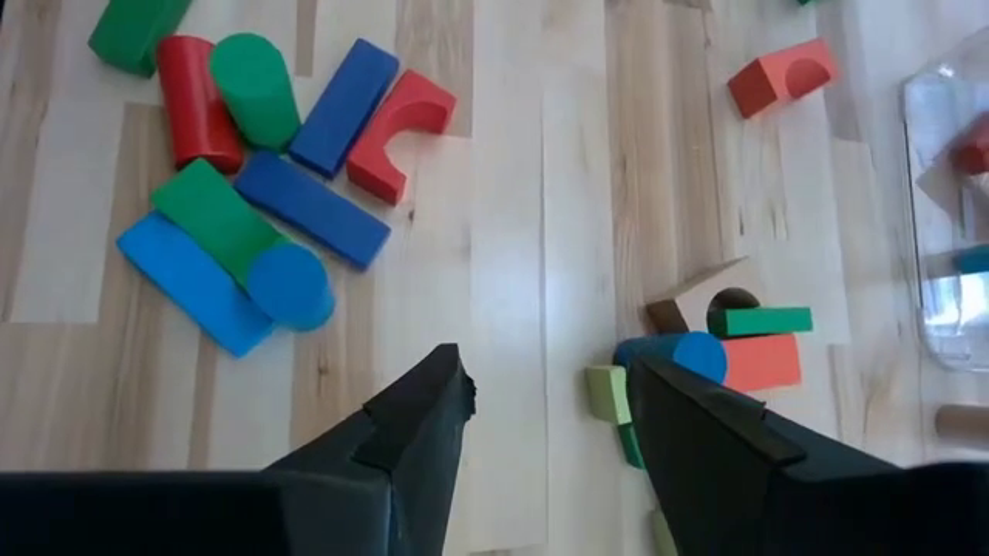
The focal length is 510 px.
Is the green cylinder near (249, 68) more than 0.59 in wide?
yes
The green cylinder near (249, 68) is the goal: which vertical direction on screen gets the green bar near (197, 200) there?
up
